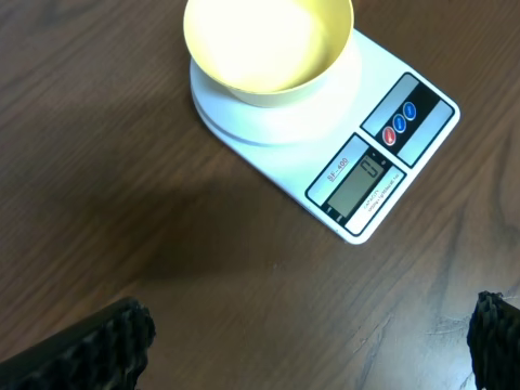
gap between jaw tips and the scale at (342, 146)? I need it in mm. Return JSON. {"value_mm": 207}
